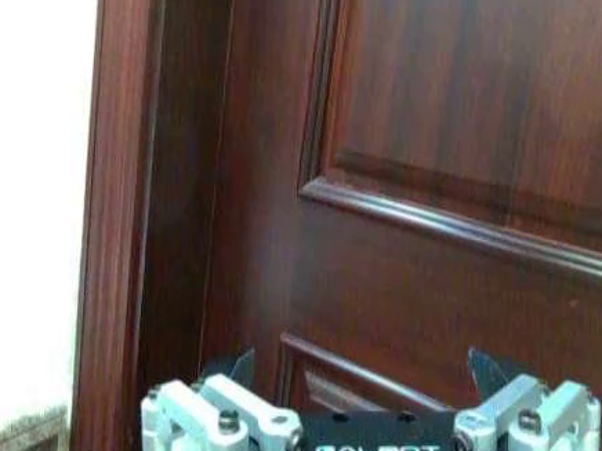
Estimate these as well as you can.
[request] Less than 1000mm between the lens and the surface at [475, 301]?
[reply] Yep.
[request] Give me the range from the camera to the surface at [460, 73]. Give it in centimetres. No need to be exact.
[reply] 42cm.
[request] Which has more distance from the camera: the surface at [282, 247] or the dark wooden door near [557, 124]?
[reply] The surface at [282, 247].
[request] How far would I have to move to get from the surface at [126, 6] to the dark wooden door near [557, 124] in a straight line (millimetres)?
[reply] 423mm.
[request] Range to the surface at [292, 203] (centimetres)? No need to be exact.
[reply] 51cm.
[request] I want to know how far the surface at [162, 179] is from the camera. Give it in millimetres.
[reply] 501mm.
